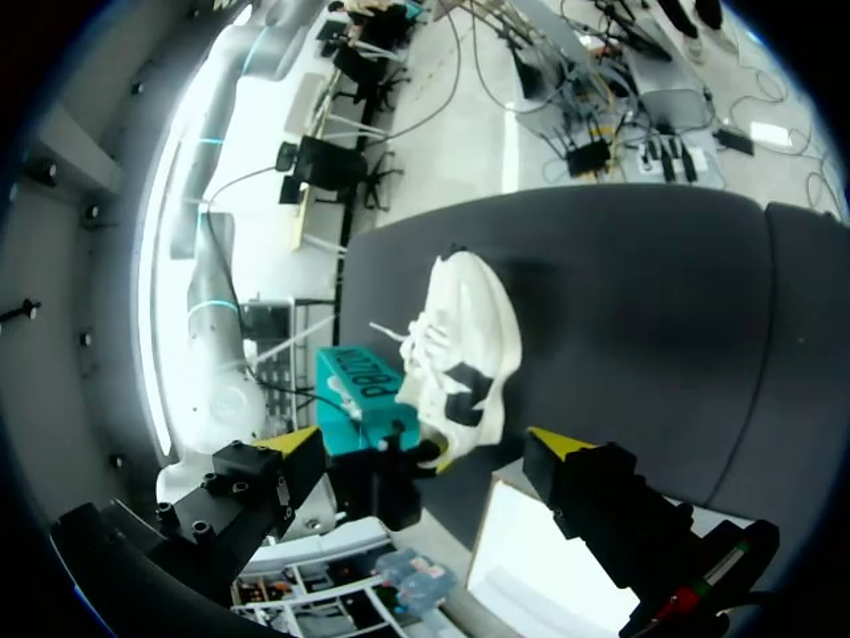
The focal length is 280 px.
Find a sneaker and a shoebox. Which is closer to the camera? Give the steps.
Sneaker: pixel (461, 348), depth ≈ 29.2 cm
Shoebox: pixel (359, 412), depth ≈ 50.9 cm
Depths: 29.2 < 50.9
Closer to the camera: sneaker
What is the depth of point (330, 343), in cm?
338.7
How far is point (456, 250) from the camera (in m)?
0.279
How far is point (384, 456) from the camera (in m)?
0.312
